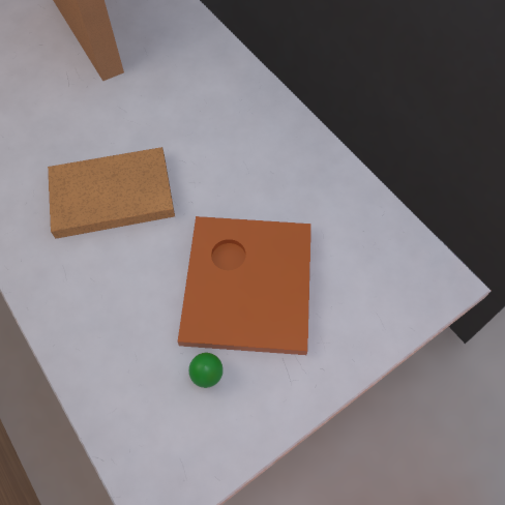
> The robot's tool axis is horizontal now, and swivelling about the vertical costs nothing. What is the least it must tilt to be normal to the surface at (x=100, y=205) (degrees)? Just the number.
90
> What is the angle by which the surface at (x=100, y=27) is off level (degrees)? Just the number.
90
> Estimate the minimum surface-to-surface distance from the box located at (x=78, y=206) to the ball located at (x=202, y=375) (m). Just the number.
0.220
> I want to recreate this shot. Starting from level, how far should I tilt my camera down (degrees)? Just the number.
63
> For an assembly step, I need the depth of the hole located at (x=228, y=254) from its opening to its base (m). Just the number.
0.012
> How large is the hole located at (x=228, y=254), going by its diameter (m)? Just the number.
0.048
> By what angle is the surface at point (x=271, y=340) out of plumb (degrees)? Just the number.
90
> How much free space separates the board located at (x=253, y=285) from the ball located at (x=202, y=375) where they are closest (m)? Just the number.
0.013
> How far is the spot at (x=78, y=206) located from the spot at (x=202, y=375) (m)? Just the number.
0.316
